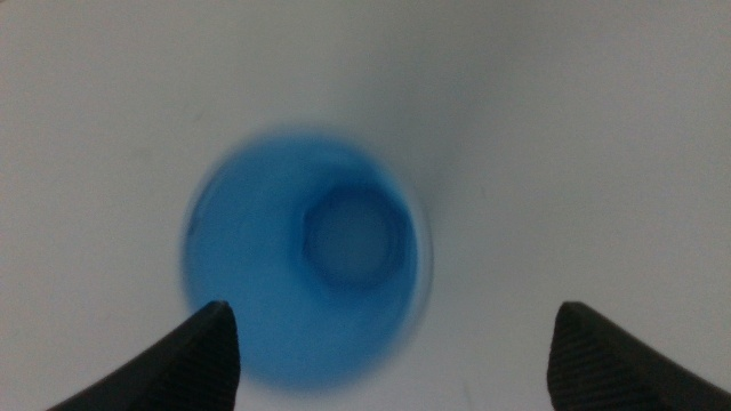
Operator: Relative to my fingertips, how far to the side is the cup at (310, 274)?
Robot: Close to 2.9 cm to the left.
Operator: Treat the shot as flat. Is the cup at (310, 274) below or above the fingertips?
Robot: The cup at (310, 274) appears above the fingertips in the shot.
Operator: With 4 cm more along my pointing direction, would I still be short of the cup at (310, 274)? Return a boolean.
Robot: True
